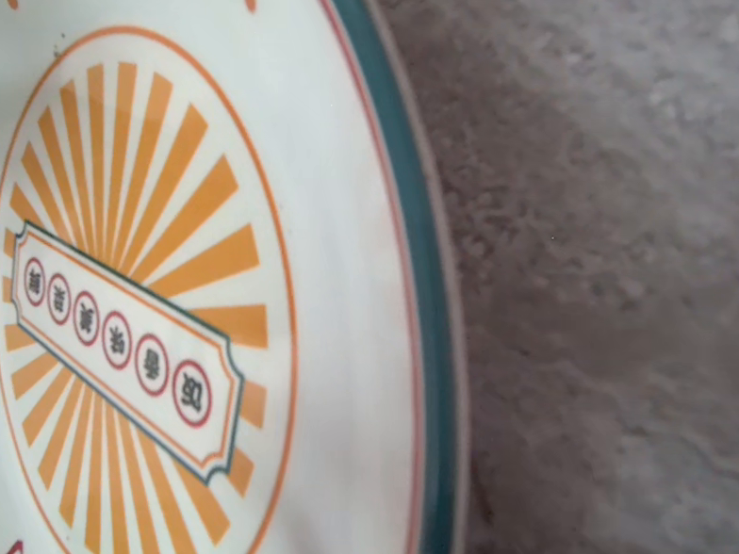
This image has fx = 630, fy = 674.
1. For my depth test, please say which of pixel (x=694, y=479) and pixel (x=115, y=199) is the farther object.
Pixel (x=115, y=199).
2. For my depth test, please say which of pixel (x=313, y=288) and pixel (x=59, y=543) is the farther object.
Pixel (x=59, y=543).
3. What's the camera's distance to pixel (x=92, y=464)?
14.4 centimeters.
4. Find the depth of pixel (x=117, y=253).
13.4 centimeters.
5. If you stretched a string from pixel (x=59, y=543) straight to pixel (x=313, y=288), how long would it be?
10.8 centimeters.
6. Please report the distance between the lens and pixel (x=91, y=73).
13.2 centimeters.
